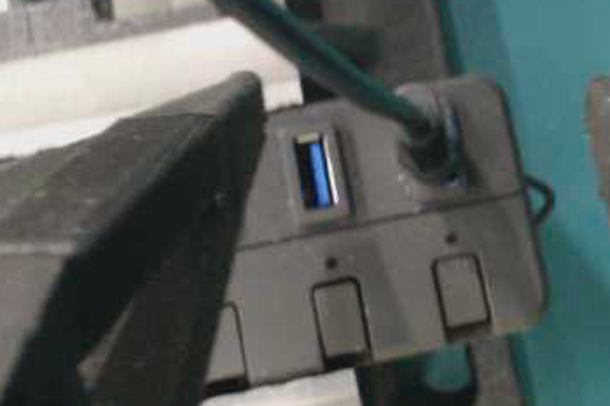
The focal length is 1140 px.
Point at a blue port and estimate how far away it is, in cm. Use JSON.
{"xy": [318, 182], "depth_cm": 20.1}
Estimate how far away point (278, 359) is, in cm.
19.3
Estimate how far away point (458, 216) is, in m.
0.20
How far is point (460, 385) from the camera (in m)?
0.24
